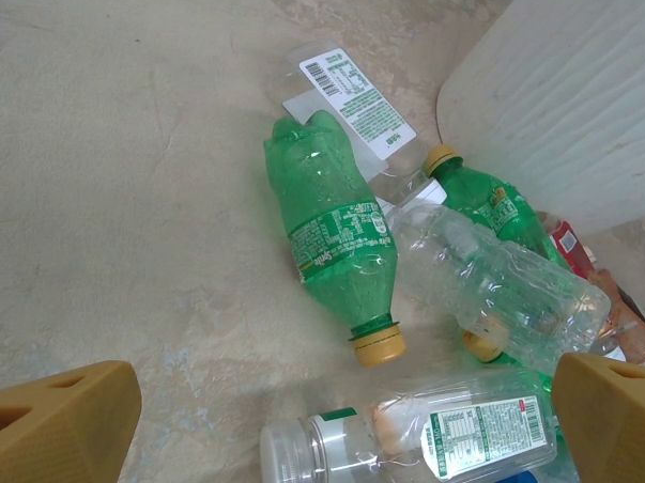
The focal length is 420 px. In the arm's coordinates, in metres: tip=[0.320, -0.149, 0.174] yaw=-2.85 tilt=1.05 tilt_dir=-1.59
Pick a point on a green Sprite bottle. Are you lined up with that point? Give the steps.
Green Sprite bottle: at (332, 237)
Where the gripper would land if lowered vertically: (199, 420)
Offset right in the image ~ 0.047 m
Offset up in the image ~ 0.093 m
Image right, in the arm's axes = (cos(yaw), sin(yaw)) = (cos(-2.85), sin(-2.85)) = (-0.958, -0.287)
Image up, in the arm's axes = (-sin(yaw), cos(yaw)) = (0.287, -0.958)
Move = offset right * image right + offset up * image up = 0.047 * (-0.958, -0.287) + 0.093 * (0.287, -0.958) = (-0.018, -0.103) m
New position = tip + move = (0.320, -0.149) + (-0.018, -0.103) = (0.302, -0.252) m
Distance to move = sqrt((-0.018)**2 + (-0.103)**2) = 0.105 m
Lined up (within 0.02 m)? 0.105 >= 0.02, so no
